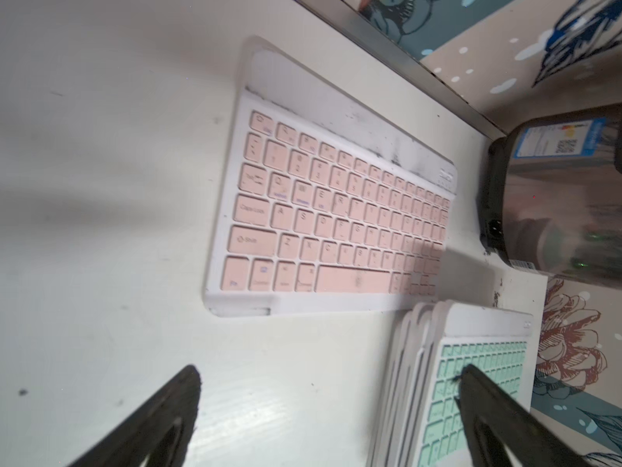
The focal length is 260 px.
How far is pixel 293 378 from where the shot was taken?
0.636ft

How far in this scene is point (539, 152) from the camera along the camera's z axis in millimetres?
263

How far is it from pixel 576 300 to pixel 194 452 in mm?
769

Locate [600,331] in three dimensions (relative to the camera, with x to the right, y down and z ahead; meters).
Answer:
(0.612, 0.193, 0.513)

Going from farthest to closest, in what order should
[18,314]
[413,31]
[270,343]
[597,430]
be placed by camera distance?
[597,430] > [413,31] > [270,343] > [18,314]

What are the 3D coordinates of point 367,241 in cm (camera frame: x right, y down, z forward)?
(4.8, 0.6, 21.8)

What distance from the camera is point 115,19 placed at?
4.65 inches

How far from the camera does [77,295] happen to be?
0.123m

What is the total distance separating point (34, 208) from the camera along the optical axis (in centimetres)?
11.2

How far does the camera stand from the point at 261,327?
0.572 feet

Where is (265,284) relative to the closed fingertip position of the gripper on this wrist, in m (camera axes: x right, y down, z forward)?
(-0.035, -0.018, 0.074)

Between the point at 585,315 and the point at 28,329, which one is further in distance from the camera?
the point at 585,315

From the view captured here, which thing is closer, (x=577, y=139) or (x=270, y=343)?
(x=270, y=343)

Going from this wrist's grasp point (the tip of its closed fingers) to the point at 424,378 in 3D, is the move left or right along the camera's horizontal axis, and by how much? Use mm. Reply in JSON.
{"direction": "right", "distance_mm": 89}

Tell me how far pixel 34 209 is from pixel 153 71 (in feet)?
0.243

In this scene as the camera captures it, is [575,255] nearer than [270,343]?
No

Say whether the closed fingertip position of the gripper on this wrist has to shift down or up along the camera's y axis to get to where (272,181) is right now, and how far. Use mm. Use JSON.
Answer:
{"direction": "up", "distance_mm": 79}

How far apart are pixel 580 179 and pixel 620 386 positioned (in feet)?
1.800

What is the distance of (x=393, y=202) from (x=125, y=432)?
21.6 centimetres

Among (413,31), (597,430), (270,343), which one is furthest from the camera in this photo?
(597,430)

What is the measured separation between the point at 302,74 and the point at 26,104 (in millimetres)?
130

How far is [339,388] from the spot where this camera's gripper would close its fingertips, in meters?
0.146

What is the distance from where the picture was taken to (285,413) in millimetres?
193

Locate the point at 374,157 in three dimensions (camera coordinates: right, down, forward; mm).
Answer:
(53, -59, 211)

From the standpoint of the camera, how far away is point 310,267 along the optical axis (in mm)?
188

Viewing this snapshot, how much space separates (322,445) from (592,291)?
0.678 m

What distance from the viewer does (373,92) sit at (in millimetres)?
208
